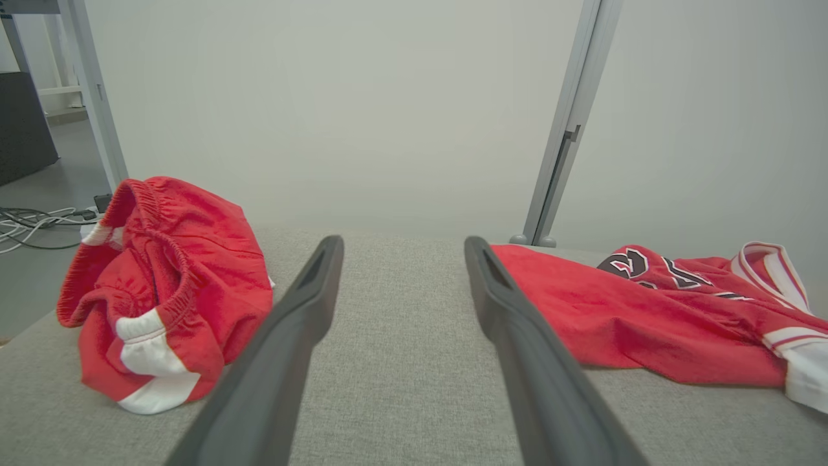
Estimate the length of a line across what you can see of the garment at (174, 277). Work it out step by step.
Physical size: about 16.6 cm
Edge pixels: (98, 390), (226, 201)
Apparent size = sqrt((226 - 98)^2 + (390 - 201)^2) = 228 px
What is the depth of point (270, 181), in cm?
74.6
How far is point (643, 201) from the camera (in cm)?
70.2
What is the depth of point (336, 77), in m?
0.635
